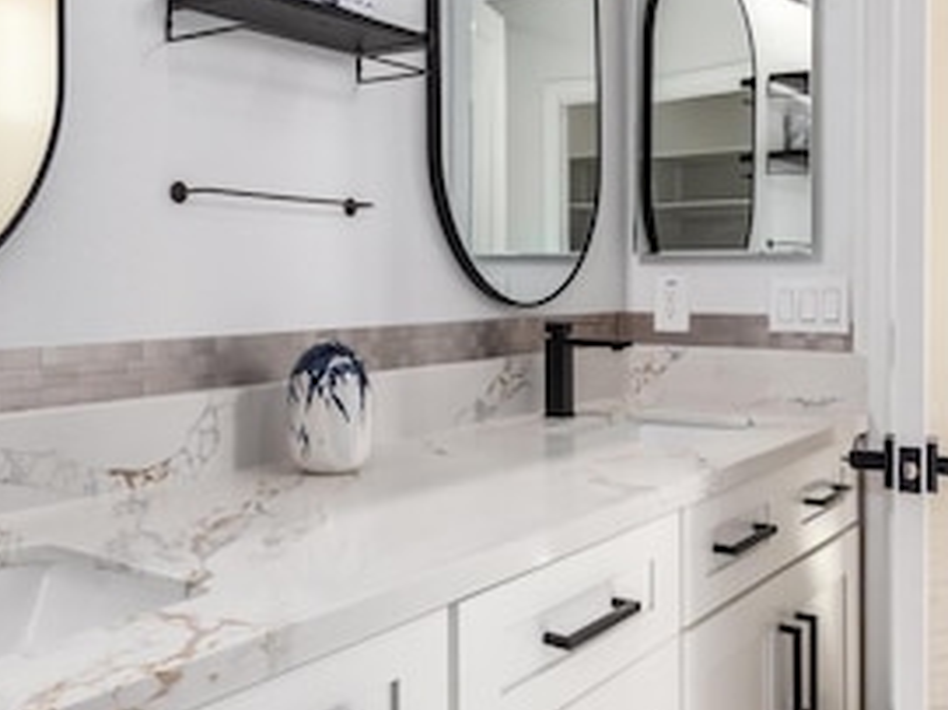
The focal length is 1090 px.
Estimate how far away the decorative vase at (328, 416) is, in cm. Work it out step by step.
Edges: (329, 339), (328, 475)
Physical size ~ 19.1 cm
Size in the image = sqrt((329 - 328)**2 + (475 - 339)**2) = 136 px
Distance from the camera = focal length * physical size / size in the image = 1090 * 19.1 / 136 = 153.1 cm
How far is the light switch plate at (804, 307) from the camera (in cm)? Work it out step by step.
Edges: (767, 310), (850, 310)
Physical size ~ 17.0 cm
Size in the image = 850 - 767 = 83 px
Distance from the camera = focal length * physical size / size in the image = 1090 * 17.0 / 83 = 223.3 cm
